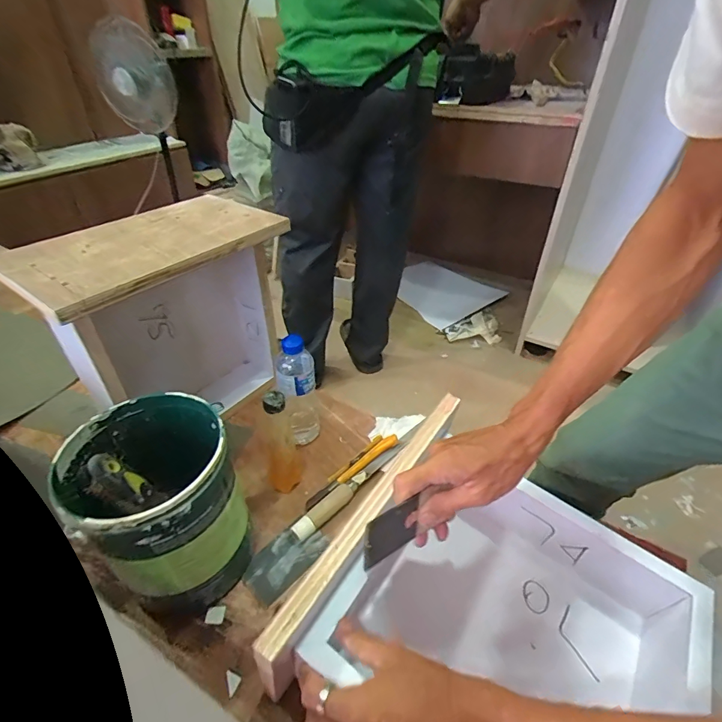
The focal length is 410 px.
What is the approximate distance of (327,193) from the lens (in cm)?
106.3

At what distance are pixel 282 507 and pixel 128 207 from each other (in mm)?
2162

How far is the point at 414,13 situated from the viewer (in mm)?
825

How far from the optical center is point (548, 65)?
5.172ft

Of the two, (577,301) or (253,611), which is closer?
(253,611)

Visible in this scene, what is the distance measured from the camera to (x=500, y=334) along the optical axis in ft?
5.736

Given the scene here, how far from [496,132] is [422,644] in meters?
1.196

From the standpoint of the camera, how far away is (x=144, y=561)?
1.383 feet

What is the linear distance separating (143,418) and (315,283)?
0.812m

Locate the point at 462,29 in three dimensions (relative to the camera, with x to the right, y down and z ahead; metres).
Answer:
(0.292, -0.957, 1.187)

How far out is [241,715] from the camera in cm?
44.1

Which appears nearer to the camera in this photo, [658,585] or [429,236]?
[658,585]

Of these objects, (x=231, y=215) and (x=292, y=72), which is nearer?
(x=231, y=215)

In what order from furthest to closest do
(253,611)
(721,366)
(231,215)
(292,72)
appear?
1. (292,72)
2. (231,215)
3. (253,611)
4. (721,366)

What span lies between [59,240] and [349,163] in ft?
2.229

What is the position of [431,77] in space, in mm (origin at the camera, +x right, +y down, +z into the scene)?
(155, -620, 900)

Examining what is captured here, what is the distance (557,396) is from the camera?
37.6cm

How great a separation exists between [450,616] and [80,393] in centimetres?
75.4

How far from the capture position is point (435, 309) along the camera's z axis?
1.898 metres

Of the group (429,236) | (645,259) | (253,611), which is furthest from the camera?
(429,236)

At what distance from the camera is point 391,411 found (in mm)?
1389

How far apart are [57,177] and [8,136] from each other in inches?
7.13

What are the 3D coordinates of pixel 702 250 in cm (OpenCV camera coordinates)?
(27.9, -9.0, 33.6)
